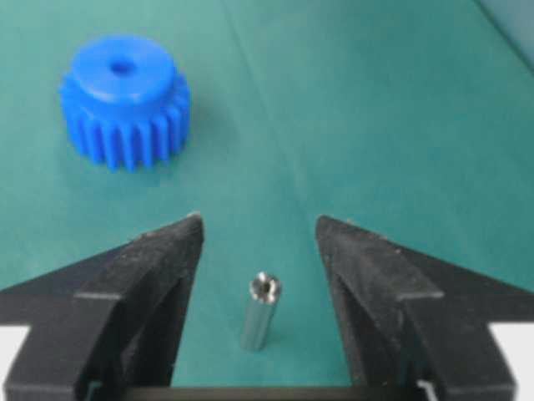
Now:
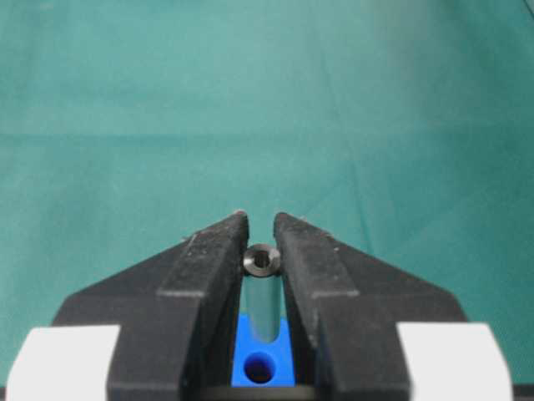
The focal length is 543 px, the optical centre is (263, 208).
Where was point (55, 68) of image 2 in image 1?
out of view
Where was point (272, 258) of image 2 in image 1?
moved
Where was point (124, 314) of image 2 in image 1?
on the gripper
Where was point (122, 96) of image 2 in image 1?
out of view
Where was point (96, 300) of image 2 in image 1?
on the gripper
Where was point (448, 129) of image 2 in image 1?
out of view
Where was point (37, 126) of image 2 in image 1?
out of view
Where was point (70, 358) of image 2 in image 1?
out of view
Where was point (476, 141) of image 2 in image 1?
out of view
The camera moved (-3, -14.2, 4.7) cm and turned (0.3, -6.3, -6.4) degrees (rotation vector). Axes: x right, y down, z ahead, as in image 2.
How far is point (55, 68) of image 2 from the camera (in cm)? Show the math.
In image 1: out of view, so can't triangulate
Depth ≈ 39.2 cm
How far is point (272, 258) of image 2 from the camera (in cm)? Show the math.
In image 1: it moved, so can't triangulate
Depth ≈ 15.3 cm
